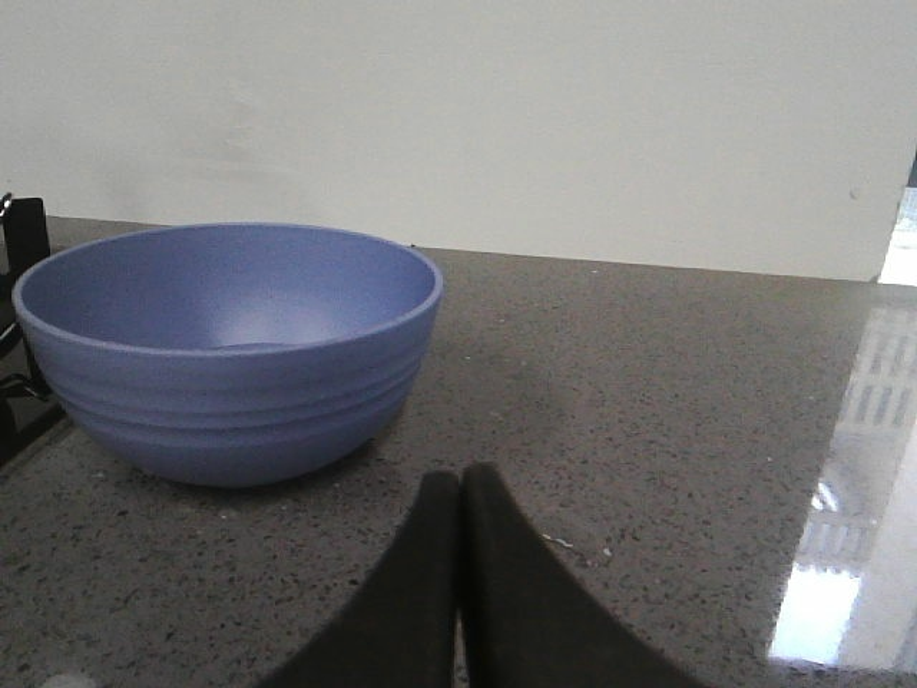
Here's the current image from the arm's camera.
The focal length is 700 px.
How far do the fingertips need to slide left or right to match up with the light-blue ribbed bowl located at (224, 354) (centimeters)? Round it. Tell me briefly.
Answer: Estimate: 7 cm to the left.
How far does the hand need to go straight ahead to be even with the light-blue ribbed bowl (centimeters)? Round it. Tell me briefly.
Answer: 8 cm along the approach axis.
